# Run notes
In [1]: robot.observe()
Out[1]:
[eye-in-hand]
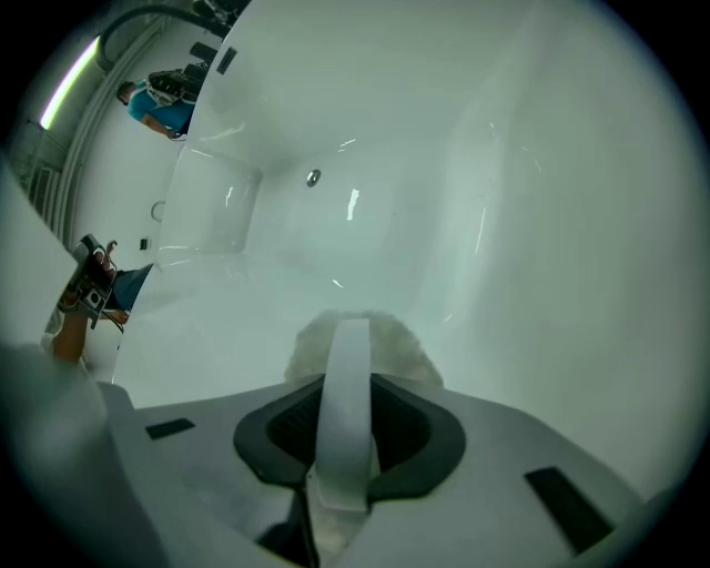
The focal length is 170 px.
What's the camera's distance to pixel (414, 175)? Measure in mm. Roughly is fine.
~326 millimetres.

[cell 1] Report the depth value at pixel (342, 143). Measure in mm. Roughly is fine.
~425 millimetres.

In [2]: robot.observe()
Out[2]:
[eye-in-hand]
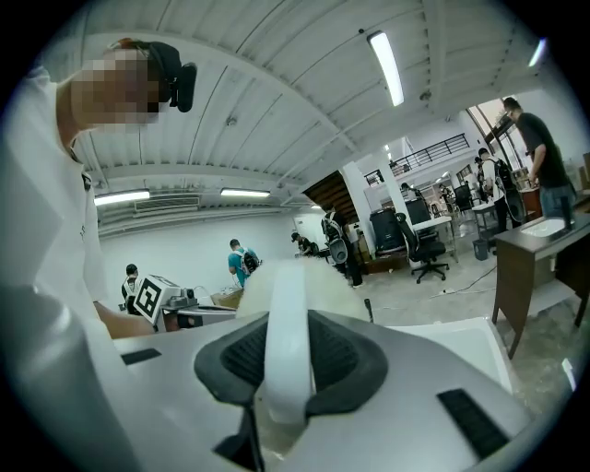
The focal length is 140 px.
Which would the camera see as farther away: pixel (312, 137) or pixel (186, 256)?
Pixel (186, 256).

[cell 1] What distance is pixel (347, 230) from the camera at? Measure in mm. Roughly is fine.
~431 millimetres.

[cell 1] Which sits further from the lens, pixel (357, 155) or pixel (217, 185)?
Pixel (217, 185).

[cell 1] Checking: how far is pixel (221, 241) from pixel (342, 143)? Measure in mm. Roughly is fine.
~761 millimetres.

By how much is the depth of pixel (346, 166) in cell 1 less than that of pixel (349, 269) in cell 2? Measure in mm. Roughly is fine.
2111 millimetres.

